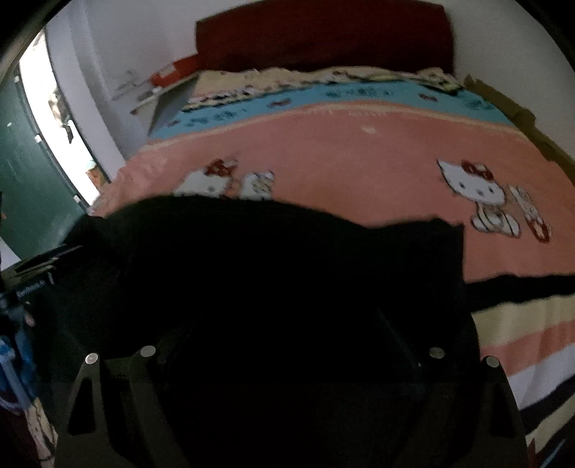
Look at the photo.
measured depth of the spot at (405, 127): 45 centimeters.
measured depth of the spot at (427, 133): 42 centimeters.
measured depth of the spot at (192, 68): 92 centimeters.
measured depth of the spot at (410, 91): 61 centimeters.
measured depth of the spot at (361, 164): 37 centimeters.
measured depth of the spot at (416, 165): 35 centimeters.
